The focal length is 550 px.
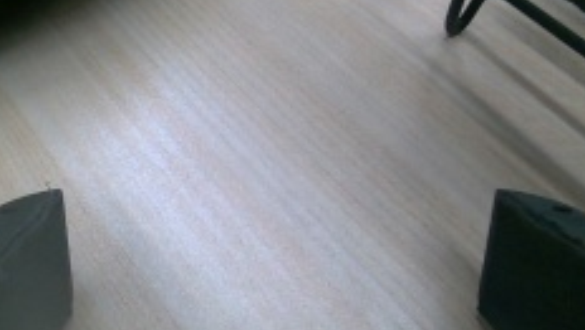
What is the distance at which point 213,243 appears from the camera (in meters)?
0.107

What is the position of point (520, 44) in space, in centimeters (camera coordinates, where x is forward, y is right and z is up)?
(14.3, 5.6, 3.0)

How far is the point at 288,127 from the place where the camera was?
4.87 inches

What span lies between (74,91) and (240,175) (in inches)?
1.76

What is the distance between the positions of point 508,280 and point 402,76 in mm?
62

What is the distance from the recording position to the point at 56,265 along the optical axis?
7.9 cm

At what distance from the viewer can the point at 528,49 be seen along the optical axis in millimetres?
142

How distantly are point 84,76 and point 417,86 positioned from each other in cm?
7.8

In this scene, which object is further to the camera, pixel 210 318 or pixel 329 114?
pixel 329 114

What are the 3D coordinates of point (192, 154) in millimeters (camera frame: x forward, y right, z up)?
(118, -22, 2)

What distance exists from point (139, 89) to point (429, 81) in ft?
0.223

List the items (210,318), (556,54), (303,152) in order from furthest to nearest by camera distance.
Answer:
(556,54)
(303,152)
(210,318)

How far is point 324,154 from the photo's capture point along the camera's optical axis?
0.121 m

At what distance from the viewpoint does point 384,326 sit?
4.02 inches

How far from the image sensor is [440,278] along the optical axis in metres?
0.108

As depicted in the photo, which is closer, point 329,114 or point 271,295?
point 271,295

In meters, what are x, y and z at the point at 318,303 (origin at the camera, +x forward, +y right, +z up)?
(0.103, 0.005, -0.026)

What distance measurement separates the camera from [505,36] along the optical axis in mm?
144

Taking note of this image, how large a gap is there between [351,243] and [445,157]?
0.098 feet

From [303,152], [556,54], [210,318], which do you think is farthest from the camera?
[556,54]

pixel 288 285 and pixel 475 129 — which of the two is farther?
pixel 475 129

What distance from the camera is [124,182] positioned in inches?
4.42

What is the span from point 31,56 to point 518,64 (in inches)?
4.63
